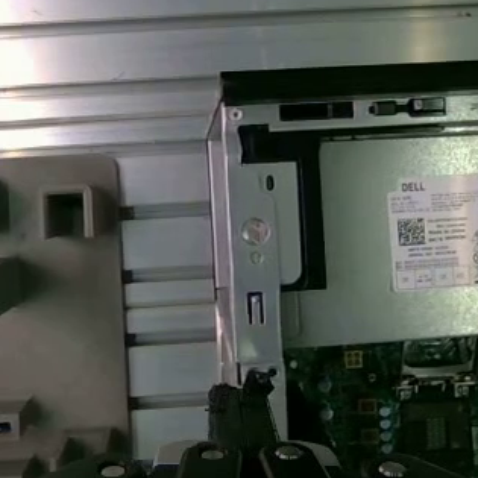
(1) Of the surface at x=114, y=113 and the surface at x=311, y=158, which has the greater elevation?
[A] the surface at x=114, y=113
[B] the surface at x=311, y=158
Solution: B
